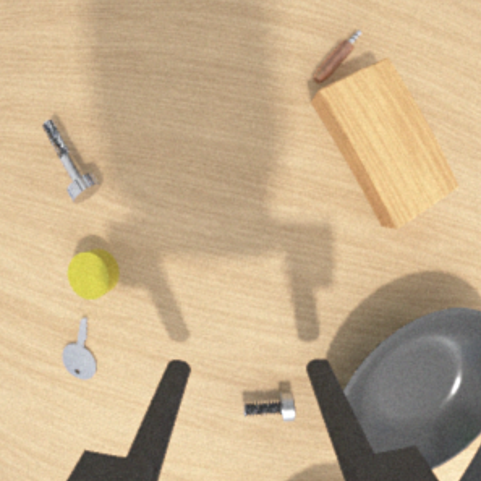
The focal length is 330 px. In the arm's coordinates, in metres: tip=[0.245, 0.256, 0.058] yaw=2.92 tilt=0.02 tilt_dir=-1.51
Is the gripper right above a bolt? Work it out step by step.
Bolt: at (269, 408)
Spot straight below the gripper: (248, 350)
Gap right in the image ≈ 0.013 m
Gap up in the image ≈ -0.035 m
Image right, in the arm's axes = (cos(yaw), sin(yaw)) = (cos(2.92), sin(2.92)) = (-0.976, 0.220)
Image up, in the arm's axes = (-sin(yaw), cos(yaw)) = (-0.220, -0.976)
Move = gap right × image right + gap up × image up = 0.013 × (-0.976, 0.220) + (-0.035) × (-0.220, -0.976) = (-0.005, 0.037) m
Goal = tip + move = (0.245, 0.256) + (-0.005, 0.037) = (0.240, 0.293) m
Distance to move = √((-0.005)² + 0.037²) = 0.037 m
Lined up (within 0.02 m)? 0.037 ≥ 0.02, so no
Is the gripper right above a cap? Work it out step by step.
Cap: at (93, 274)
Spot straight below the gripper: (248, 350)
Gap right in the image ≈ -0.086 m
Gap up in the image ≈ 0.048 m
Image right, in the arm's axes = (cos(yaw), sin(yaw)) = (cos(2.92), sin(2.92)) = (-0.976, 0.220)
Image up, in the arm's axes = (-sin(yaw), cos(yaw)) = (-0.220, -0.976)
Move = gap right × image right + gap up × image up = -0.086 × (-0.976, 0.220) + 0.048 × (-0.220, -0.976) = (0.073, -0.066) m
Goal = tip + move = (0.245, 0.256) + (0.073, -0.066) = (0.318, 0.190) m
Distance to move = √(0.073² + (-0.066)²) = 0.098 m
Lined up (within 0.02 m)? 0.098 ≥ 0.02, so no
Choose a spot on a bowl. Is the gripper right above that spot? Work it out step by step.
Bowl: at (433, 384)
Spot straight below the gripper: (248, 350)
Gap right in the image ≈ 0.127 m
Gap up in the image ≈ -0.035 m
Image right, in the arm's axes = (cos(yaw), sin(yaw)) = (cos(2.92), sin(2.92)) = (-0.976, 0.220)
Image up, in the arm's axes = (-sin(yaw), cos(yaw)) = (-0.220, -0.976)
Move = gap right × image right + gap up × image up = 0.127 × (-0.976, 0.220) + (-0.035) × (-0.220, -0.976) = (-0.116, 0.062) m
Goal = tip + move = (0.245, 0.256) + (-0.116, 0.062) = (0.129, 0.318) m
Distance to move = √((-0.116)² + 0.062²) = 0.132 m
Lined up (within 0.02 m)? 0.132 ≥ 0.02, so no
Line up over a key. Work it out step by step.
Key: at (80, 355)
Spot straight below the gripper: (248, 350)
Gap right in the image ≈ -0.109 m
Gap up in the image ≈ -0.009 m
Image right, in the arm's axes = (cos(yaw), sin(yaw)) = (cos(2.92), sin(2.92)) = (-0.976, 0.220)
Image up, in the arm's axes = (-sin(yaw), cos(yaw)) = (-0.220, -0.976)
Move = gap right × image right + gap up × image up = -0.109 × (-0.976, 0.220) + (-0.009) × (-0.220, -0.976) = (0.108, -0.015) m
Goal = tip + move = (0.245, 0.256) + (0.108, -0.015) = (0.353, 0.241) m
Distance to move = √(0.108² + (-0.015)²) = 0.109 m
Already lined up (within 0.02 m)? 0.109 ≥ 0.02, so no
